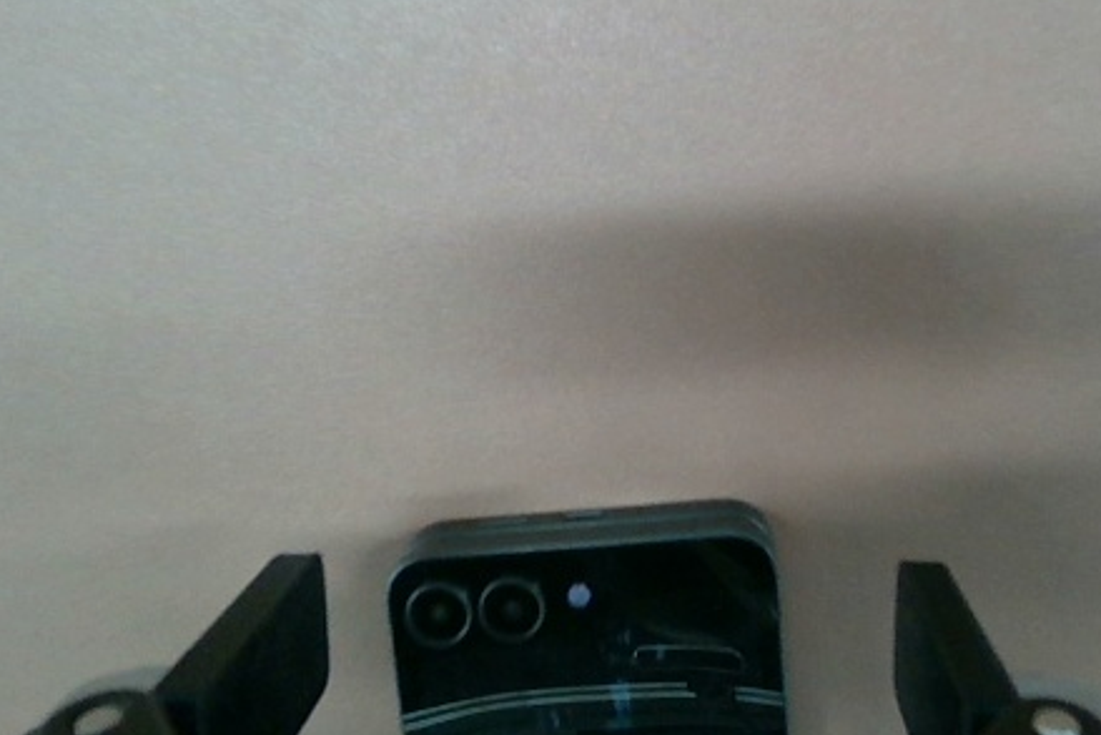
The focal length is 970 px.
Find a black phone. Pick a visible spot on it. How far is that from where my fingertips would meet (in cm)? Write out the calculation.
Where the fingertips would meet: pixel (619, 585), depth ≈ 16.4 cm
Black phone: pixel (590, 655), depth ≈ 17.6 cm
Forward = object depth − fingertip depth = 17.6 − 16.4 = 1.2 cm
Right of the fingertips ≈ -0.6 cm
Down from the fingertips ≈ 1.8 cm
Total distance = √(forward² + right² + down²) = √(1.2² + (-0.6)² + 1.8²) = 2.2 cm
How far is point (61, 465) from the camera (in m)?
0.19
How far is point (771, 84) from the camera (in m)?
0.18
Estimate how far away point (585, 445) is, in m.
0.19
